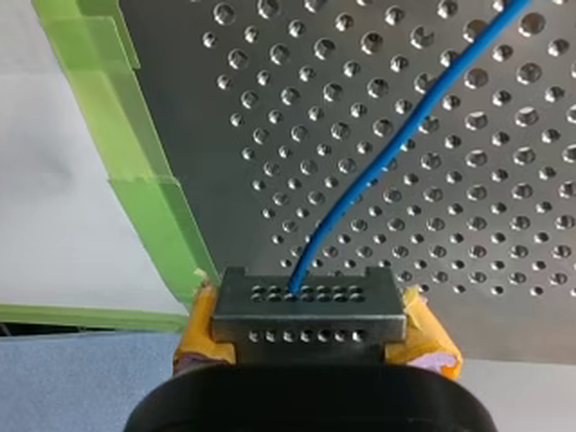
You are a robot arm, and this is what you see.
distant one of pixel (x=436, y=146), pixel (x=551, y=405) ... pixel (x=551, y=405)
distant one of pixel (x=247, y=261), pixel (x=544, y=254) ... pixel (x=247, y=261)
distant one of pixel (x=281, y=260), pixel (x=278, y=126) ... pixel (x=281, y=260)
